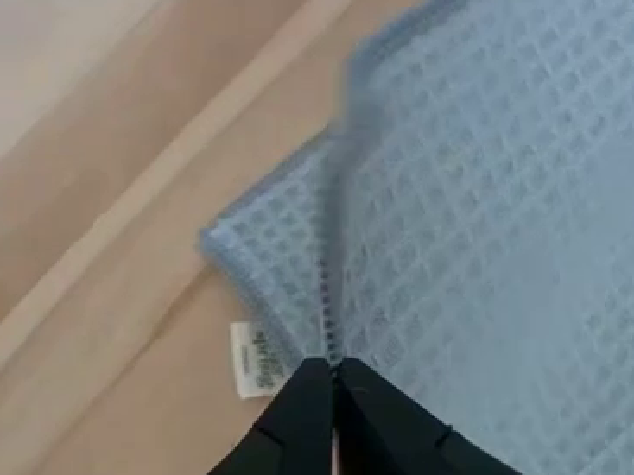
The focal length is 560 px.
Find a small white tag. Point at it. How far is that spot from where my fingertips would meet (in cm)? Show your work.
Where the fingertips would meet: pixel (329, 393), depth ≈ 11.0 cm
Small white tag: pixel (253, 358), depth ≈ 18.1 cm
Forward = object depth - fingertip depth = 18.1 - 11.0 = 7.1 cm
Right of the fingertips ≈ -1.8 cm
Down from the fingertips ≈ 0.1 cm
Total distance = sqrt(forward^2 + right^2 + down^2) = sqrt(7.1^2 + (-1.8)^2 + 0.1^2) = 7.3 cm
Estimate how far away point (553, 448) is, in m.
0.162
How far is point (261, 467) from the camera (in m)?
0.065
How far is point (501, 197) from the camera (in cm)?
17.5
